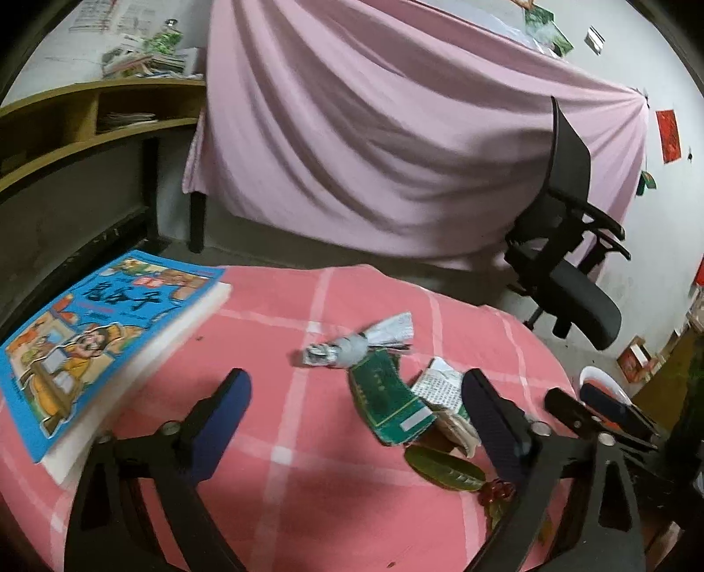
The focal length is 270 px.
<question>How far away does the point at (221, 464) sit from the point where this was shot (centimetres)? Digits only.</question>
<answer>10.2</answer>
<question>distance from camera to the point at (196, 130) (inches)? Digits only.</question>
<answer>25.5</answer>
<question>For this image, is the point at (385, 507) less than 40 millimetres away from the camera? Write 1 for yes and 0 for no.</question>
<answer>0</answer>
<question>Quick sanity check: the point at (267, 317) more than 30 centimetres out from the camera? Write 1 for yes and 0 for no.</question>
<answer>0</answer>
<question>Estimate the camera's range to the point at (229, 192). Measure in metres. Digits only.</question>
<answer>0.803</answer>
